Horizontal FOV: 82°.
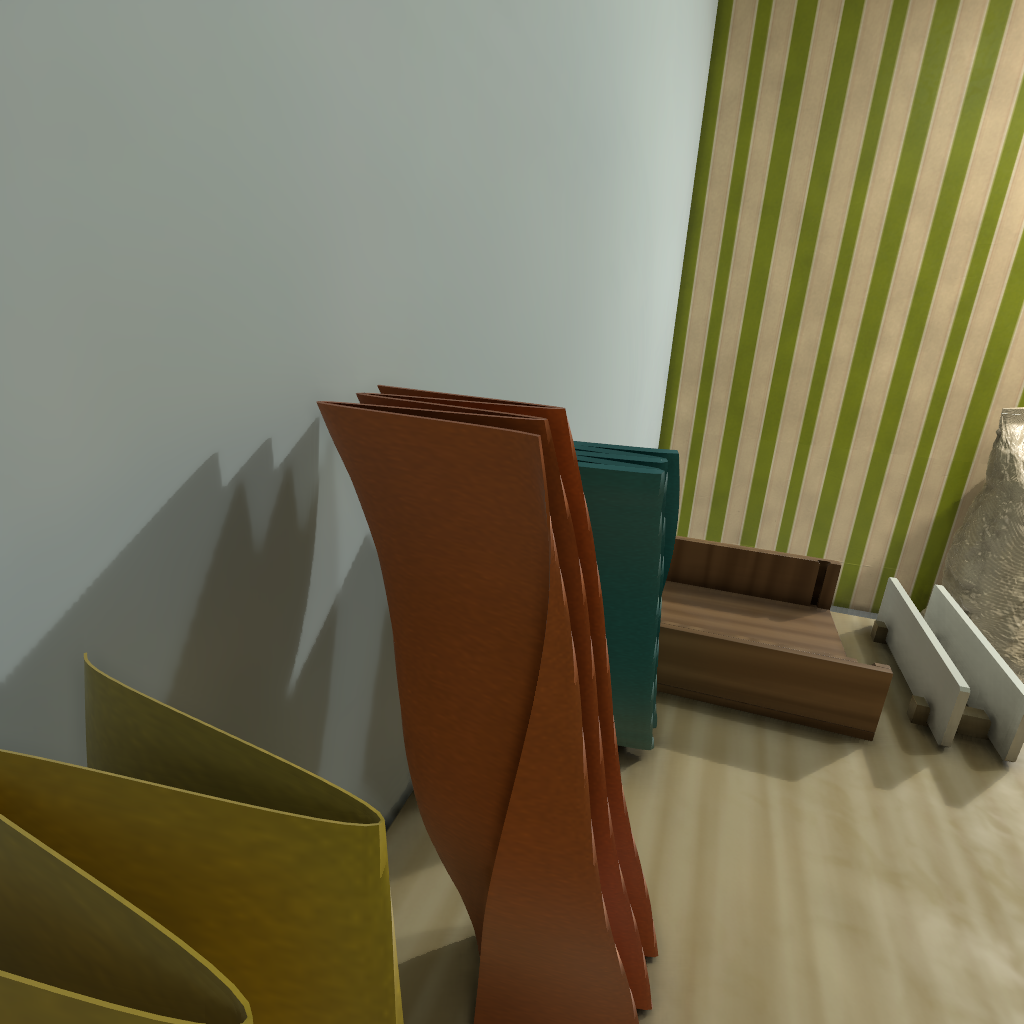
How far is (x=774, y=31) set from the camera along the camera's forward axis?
2.075 metres

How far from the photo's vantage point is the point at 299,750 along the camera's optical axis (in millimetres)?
319

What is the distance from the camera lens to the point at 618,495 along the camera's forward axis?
37.3 cm

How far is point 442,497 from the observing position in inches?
9.47

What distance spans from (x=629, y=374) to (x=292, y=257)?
118.0 cm

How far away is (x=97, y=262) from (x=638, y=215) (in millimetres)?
1141

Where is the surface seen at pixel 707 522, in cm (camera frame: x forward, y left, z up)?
(267.3, -89.0, -4.8)

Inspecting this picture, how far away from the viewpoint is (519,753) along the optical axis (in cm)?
25.7

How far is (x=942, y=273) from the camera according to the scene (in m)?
2.128

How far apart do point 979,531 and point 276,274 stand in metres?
2.568

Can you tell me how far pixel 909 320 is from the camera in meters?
2.202

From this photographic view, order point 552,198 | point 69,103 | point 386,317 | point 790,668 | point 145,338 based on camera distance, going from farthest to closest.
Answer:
point 552,198 > point 790,668 > point 386,317 > point 145,338 > point 69,103

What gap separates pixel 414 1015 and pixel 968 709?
0.558m

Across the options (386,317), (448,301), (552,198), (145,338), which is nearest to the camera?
(145,338)

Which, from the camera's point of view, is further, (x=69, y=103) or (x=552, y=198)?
(x=552, y=198)

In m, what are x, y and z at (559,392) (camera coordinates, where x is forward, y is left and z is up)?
(0.751, -0.061, 0.153)

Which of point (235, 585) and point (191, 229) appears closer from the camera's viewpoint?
point (191, 229)

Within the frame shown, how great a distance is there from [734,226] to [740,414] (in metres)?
0.736

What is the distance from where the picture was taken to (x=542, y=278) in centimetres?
60.9

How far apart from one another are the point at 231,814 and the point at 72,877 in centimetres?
2.6

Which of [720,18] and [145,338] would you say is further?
[720,18]

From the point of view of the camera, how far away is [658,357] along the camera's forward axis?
198.9 centimetres

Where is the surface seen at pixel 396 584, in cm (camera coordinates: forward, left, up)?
(27.4, 5.4, -3.4)
